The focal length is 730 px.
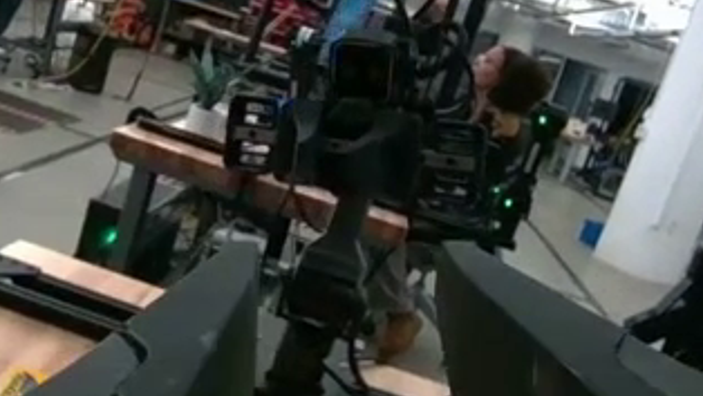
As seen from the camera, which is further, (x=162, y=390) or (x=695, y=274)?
(x=695, y=274)

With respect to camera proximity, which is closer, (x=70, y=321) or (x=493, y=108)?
(x=493, y=108)

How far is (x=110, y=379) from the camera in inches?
2.51

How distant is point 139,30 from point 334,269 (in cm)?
528.1

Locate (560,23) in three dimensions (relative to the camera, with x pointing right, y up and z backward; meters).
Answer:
(1.545, 1.304, -5.451)

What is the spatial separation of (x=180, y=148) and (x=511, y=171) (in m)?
1.378

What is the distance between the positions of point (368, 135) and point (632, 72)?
18.166 feet

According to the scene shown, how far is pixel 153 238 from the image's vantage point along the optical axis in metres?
2.185

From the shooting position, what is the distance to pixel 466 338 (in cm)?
9.5

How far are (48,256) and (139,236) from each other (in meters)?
1.140

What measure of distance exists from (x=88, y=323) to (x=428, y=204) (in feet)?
1.466

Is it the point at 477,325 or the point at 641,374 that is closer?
the point at 641,374

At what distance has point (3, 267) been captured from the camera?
827 mm

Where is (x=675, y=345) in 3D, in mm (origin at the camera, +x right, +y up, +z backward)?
(321, -147, -761)

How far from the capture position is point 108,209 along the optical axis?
2.237 meters

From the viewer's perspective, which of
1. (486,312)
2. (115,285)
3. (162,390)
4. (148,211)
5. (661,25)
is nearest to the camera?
(162,390)

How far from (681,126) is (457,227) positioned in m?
4.941

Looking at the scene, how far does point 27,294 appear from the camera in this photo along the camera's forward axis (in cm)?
78.9

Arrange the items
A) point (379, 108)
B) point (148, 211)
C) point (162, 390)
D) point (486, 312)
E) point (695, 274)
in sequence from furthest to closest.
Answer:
1. point (148, 211)
2. point (695, 274)
3. point (379, 108)
4. point (486, 312)
5. point (162, 390)

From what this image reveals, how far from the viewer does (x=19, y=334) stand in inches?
29.14

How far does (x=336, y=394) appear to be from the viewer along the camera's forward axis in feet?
2.605

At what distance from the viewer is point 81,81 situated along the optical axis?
569.1 cm

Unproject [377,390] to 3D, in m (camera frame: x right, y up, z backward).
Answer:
(0.026, -0.210, -0.815)
